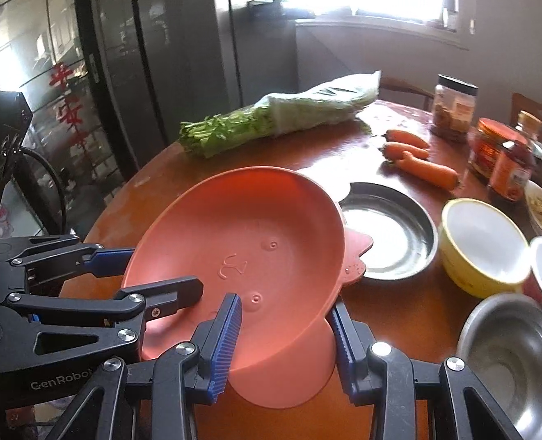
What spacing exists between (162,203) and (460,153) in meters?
0.547

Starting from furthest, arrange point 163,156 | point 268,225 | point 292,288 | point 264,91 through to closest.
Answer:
point 264,91, point 163,156, point 268,225, point 292,288

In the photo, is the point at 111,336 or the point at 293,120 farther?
the point at 293,120

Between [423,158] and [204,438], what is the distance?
464 mm

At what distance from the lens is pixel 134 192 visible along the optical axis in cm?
36.8

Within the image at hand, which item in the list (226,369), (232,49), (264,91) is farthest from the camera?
(264,91)

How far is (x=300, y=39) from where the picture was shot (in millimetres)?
1147

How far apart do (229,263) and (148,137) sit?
1.444m

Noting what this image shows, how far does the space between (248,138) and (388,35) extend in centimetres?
115.5

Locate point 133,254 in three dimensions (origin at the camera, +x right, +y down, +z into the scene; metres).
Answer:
(-0.094, 0.022, 0.153)

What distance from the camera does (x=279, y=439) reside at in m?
0.125

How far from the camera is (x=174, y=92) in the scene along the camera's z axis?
98.8 cm

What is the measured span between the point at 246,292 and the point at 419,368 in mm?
105

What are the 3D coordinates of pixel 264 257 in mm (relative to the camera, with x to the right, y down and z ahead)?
(-4, 24, 162)

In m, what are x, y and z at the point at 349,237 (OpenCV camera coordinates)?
(0.042, 0.009, 0.131)

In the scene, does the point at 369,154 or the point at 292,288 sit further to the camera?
the point at 369,154

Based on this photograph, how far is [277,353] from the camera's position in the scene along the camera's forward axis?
0.301 feet

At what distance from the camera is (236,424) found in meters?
0.135

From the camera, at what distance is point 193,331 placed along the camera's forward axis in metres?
0.129

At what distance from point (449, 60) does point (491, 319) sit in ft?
4.436

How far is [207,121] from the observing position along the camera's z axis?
15.84 inches

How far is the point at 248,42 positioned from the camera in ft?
2.790

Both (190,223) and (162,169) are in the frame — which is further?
(162,169)
